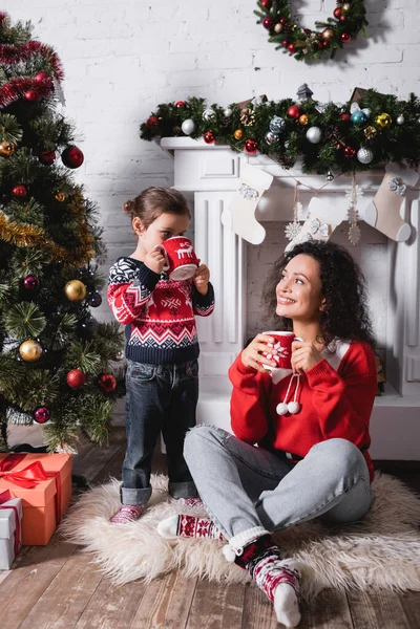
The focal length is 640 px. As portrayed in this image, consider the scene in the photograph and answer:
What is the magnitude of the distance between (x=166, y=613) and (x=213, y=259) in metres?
1.52

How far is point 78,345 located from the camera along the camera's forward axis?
6.97ft

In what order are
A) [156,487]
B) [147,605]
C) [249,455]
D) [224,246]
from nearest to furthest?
[147,605], [249,455], [156,487], [224,246]

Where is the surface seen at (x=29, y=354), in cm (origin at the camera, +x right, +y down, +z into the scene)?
(-57, 13, 201)

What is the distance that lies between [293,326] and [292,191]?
0.90m

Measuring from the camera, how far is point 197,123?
250cm

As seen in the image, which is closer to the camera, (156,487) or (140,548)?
(140,548)

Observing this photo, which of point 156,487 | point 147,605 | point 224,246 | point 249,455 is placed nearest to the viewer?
point 147,605

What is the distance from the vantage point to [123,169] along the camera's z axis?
2.94 m

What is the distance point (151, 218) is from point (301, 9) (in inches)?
54.8

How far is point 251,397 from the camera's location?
5.65ft

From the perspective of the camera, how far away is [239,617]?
1389mm

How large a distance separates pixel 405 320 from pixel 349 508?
1.12 m

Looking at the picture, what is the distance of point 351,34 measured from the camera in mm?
2717

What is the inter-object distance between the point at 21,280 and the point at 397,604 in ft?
4.68

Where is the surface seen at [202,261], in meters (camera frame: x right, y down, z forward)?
(-0.03, -0.22, 2.65)

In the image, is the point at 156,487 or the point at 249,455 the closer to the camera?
the point at 249,455

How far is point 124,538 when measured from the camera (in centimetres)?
172

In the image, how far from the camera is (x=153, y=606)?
1.44 m

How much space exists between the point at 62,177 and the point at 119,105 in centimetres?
90

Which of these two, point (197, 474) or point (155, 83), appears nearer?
point (197, 474)

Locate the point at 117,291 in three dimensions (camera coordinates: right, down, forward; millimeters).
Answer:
(-277, -67, 1904)

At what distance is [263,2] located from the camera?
270 centimetres
